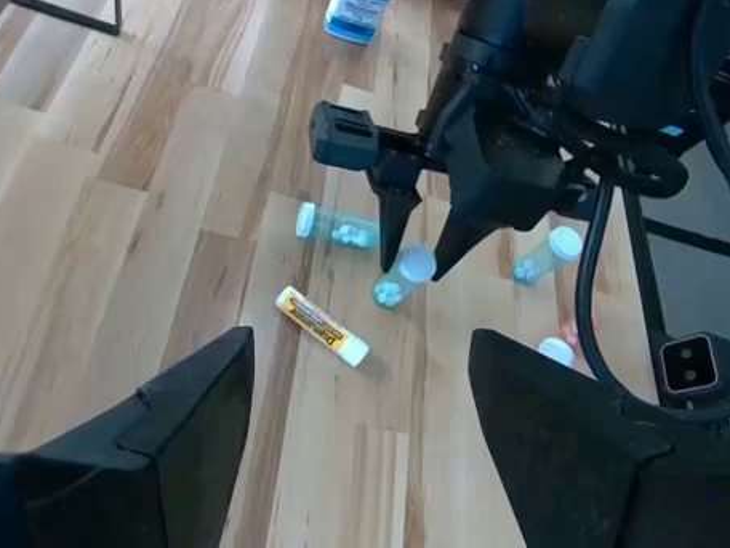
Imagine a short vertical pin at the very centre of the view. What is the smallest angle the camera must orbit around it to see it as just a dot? 32°
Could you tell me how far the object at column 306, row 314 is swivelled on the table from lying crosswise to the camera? 33°
